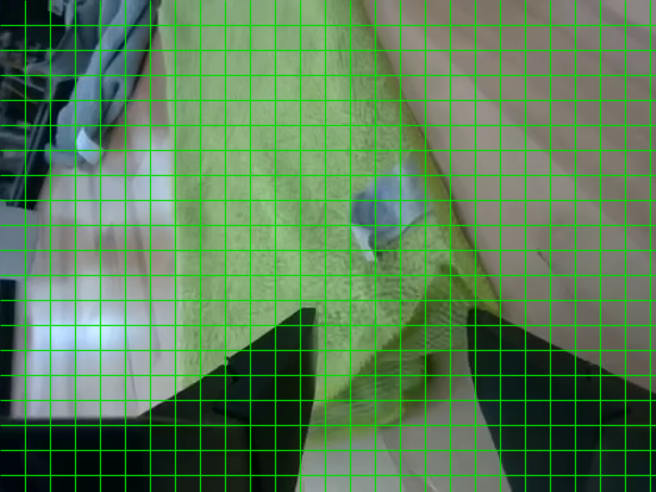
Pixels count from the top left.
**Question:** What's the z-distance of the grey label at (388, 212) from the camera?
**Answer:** Around 147 mm.

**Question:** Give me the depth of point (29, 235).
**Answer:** I'd say 606 mm.

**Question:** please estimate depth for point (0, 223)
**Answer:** 591 mm.

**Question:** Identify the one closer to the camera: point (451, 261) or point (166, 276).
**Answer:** Point (451, 261), by the look of it.

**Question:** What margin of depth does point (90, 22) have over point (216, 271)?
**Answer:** It's 271 mm farther away.

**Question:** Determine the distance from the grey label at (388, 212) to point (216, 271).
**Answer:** It comes to 115 mm.

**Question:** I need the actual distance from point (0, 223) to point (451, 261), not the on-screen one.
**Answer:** Around 654 mm, point to point.

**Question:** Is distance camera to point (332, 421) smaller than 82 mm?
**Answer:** No

